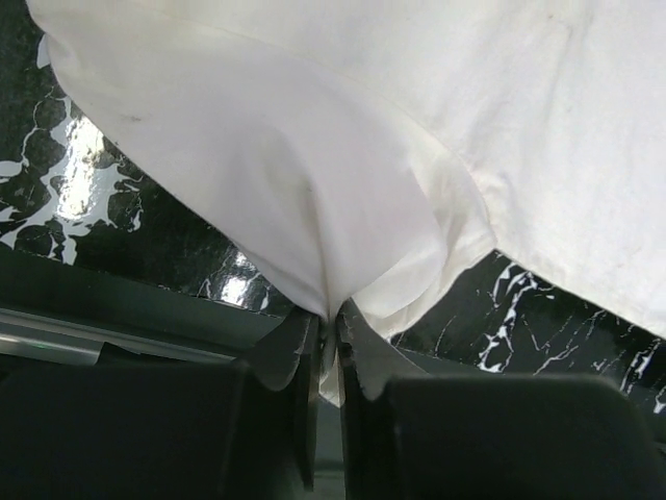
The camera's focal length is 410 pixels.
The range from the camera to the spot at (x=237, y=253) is 0.198 m.
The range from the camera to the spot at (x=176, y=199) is 0.181 m.
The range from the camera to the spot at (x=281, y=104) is 0.179 m.
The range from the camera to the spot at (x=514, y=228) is 0.238 m.
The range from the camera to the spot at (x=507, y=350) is 0.277 m.
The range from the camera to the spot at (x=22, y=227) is 0.168 m.
